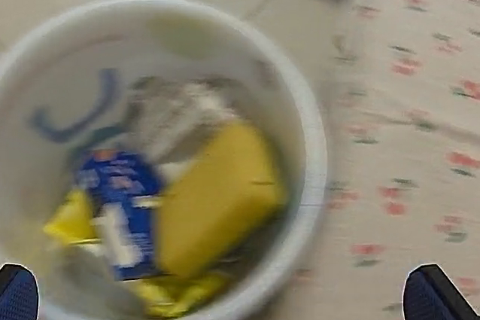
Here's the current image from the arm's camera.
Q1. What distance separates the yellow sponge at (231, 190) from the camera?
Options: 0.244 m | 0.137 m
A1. 0.244 m

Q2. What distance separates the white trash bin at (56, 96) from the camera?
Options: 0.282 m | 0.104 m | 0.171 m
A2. 0.282 m

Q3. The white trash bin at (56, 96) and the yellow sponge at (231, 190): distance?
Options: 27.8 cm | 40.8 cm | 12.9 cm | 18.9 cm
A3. 12.9 cm

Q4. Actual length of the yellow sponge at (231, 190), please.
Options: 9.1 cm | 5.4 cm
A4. 9.1 cm

